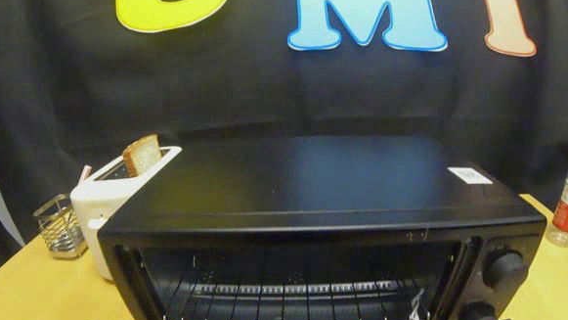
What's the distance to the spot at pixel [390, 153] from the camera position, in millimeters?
340
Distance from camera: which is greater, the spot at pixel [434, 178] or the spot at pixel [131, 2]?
spot at pixel [131, 2]
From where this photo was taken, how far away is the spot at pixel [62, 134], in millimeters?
669
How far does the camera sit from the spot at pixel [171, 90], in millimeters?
647
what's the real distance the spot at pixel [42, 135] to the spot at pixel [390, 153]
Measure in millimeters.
839
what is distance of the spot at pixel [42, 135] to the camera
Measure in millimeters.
666
